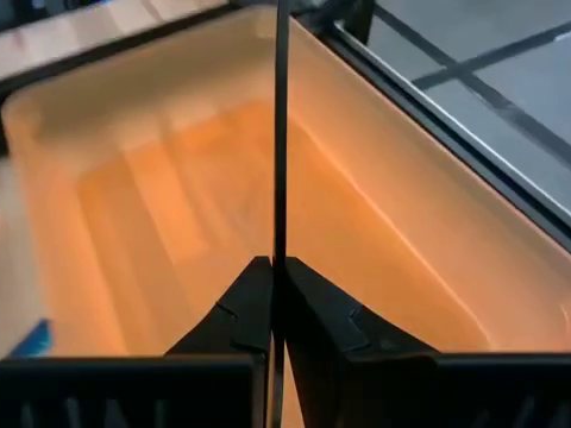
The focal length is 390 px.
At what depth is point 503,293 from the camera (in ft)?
0.611

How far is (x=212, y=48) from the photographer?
27.3 cm

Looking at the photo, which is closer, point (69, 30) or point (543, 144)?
point (69, 30)

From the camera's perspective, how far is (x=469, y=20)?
198.6 cm

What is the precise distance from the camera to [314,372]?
0.247ft

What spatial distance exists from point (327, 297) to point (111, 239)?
7.79 inches

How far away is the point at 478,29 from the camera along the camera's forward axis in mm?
1941

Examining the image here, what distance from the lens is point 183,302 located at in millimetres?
215

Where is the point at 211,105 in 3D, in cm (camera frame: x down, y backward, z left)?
(-8.6, -30.0, 5.9)

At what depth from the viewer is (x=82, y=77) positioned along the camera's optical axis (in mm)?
235

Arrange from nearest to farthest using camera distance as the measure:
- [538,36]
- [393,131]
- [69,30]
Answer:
[393,131], [69,30], [538,36]

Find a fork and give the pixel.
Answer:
[280,131]

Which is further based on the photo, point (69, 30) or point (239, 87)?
point (69, 30)

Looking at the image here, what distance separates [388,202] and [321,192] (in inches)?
1.67

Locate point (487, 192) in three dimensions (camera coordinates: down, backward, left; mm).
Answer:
(-10, -183, -90)

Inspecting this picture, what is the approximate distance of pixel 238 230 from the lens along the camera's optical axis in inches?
9.54

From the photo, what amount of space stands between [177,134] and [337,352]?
0.259 metres

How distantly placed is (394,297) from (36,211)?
20.0cm
